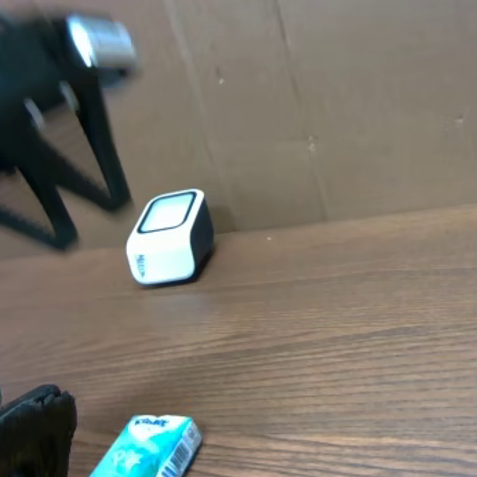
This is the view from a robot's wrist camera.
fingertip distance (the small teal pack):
248 millimetres
